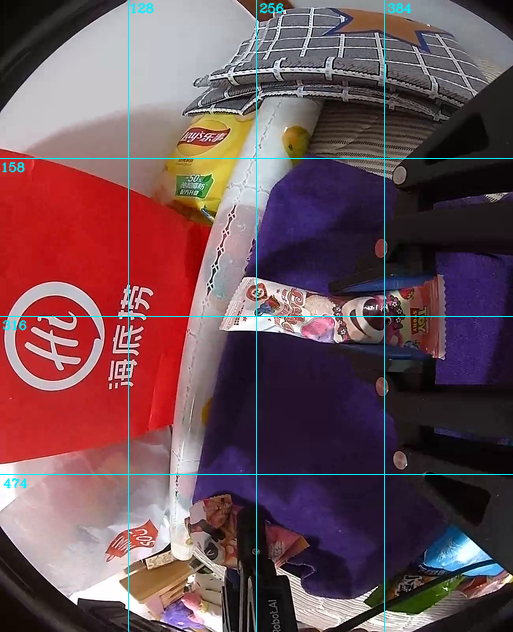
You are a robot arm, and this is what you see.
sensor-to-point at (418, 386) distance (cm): 6.4
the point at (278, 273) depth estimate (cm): 18.2
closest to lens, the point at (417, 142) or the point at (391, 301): point at (391, 301)
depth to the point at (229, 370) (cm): 18.7
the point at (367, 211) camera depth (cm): 14.8
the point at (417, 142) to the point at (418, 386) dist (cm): 20.9
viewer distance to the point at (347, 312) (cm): 10.2
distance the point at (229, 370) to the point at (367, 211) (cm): 15.7
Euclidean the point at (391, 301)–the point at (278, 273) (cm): 10.2
